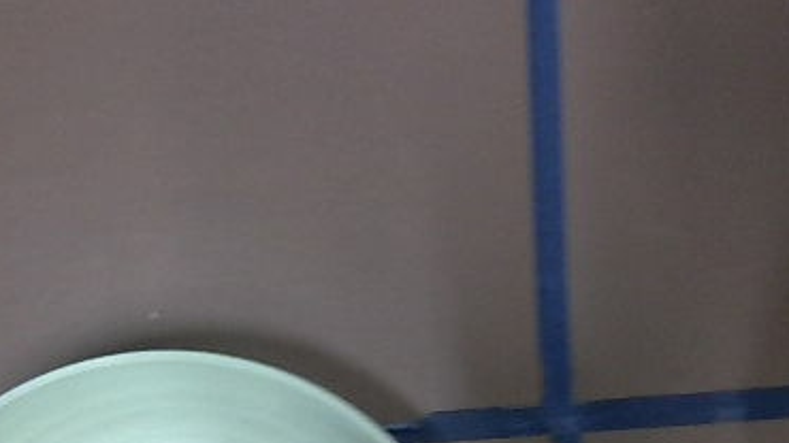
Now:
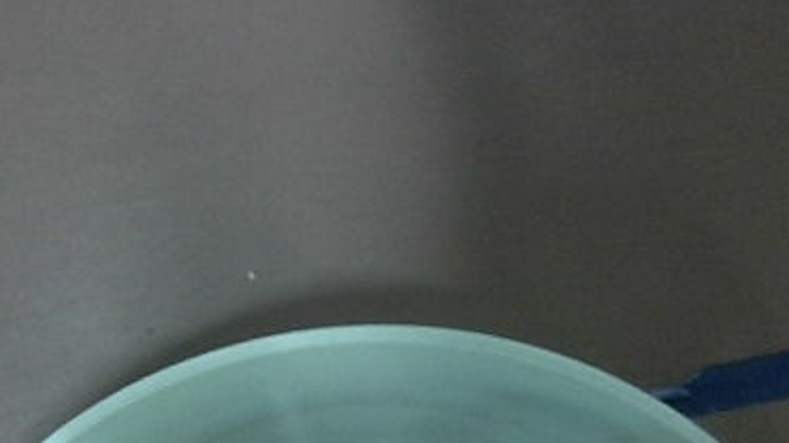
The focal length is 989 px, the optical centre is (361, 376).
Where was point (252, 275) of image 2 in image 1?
[157, 315]
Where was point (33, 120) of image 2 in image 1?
[31, 206]
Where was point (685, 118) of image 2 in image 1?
[432, 254]
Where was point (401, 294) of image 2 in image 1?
[243, 341]
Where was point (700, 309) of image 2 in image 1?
[431, 376]
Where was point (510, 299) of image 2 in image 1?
[311, 353]
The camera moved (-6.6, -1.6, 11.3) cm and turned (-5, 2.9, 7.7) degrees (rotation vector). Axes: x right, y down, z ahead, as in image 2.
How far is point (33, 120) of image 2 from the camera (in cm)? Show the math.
Match in image 1: (31, 206)
Lens distortion: small
Without the rotation = (31, 206) rotated by (5, -2.9, -7.7) degrees = (-58, 163)
Parallax in x = -58 - 33 = -91 px
Pixels from centre = -58 - 361 = -419 px
Depth = (focal length * move right - pixels from centre * move ahead) / parallax = (989 * (-6.6) - (-419) * 11.3) / (-91) = (-6527.4 - (-4734.7)) / (-91) = -1792.7 / (-91) = 19.7 cm
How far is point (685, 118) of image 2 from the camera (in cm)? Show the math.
Match in image 1: (432, 254)
Lens distortion: small
Without the rotation = (432, 254) rotated by (5, -2.9, -7.7) degrees = (360, 161)
Parallax in x = 360 - 685 = -325 px
Pixels from centre = 360 - 361 = -1 px
Depth = (focal length * move right - pixels from centre * move ahead) / parallax = (989 * (-6.6) - (-1) * 11.3) / (-325) = (-6527.4 - (-11.3)) / (-325) = -6516.1 / (-325) = 20.0 cm
